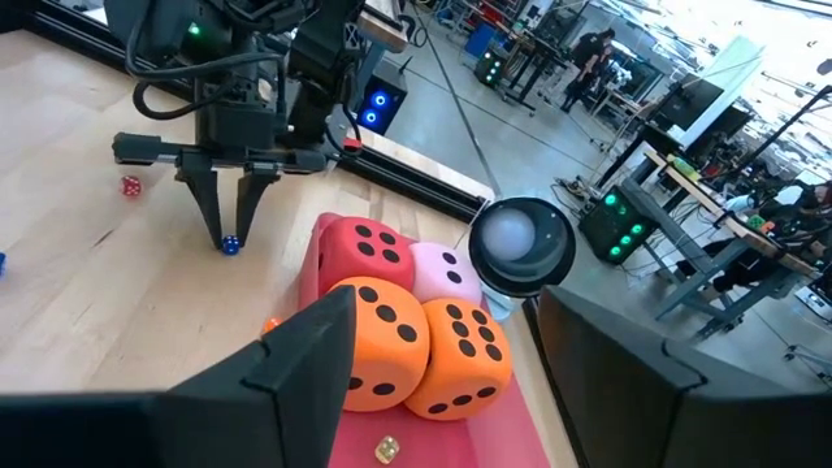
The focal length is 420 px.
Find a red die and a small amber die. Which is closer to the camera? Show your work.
Red die: pixel (365, 251), depth ≈ 37.6 cm
Small amber die: pixel (388, 446), depth ≈ 33.0 cm
Depths: 33.0 < 37.6
Answer: small amber die
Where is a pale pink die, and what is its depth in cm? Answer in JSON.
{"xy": [446, 273], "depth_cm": 41.6}
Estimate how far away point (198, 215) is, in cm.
42.6
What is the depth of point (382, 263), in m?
0.376
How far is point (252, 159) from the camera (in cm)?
38.9
